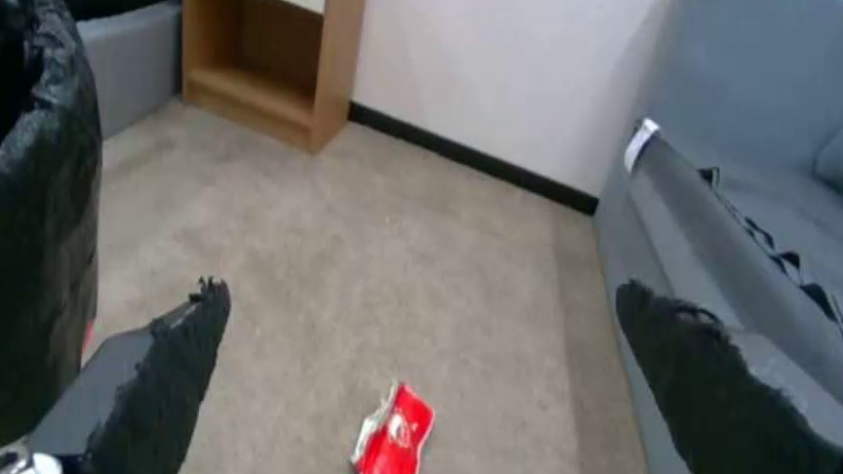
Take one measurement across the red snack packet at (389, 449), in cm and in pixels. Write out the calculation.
Physical size ≈ 8.8 cm
Edge pixels: (357, 441), (419, 458)
Size in pixels = √((419 - 357)² + (458 - 441)²) = 64 px
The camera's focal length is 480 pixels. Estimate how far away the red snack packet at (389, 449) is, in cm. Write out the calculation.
Depth = focal length · physical size / size in pixels = 480 · 8.8 / 64 = 66.0 cm
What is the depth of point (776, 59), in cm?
111.7
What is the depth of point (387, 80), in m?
1.50
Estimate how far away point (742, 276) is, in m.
0.62
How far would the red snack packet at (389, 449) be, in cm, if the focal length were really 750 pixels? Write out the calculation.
Depth = focal length · physical size / size in pixels = 750 · 8.8 / 64 = 103.1 cm
